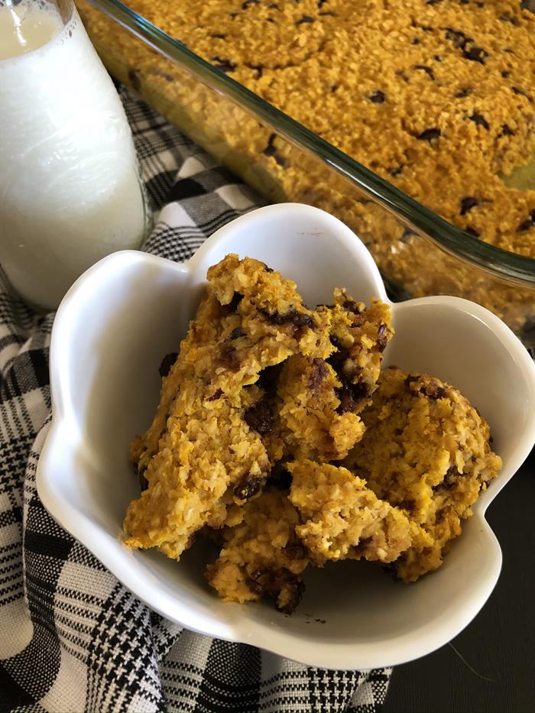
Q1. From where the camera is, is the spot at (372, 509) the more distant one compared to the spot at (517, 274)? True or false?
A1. false

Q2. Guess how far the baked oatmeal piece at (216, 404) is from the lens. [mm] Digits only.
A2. 257

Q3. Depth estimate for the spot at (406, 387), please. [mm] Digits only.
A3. 281

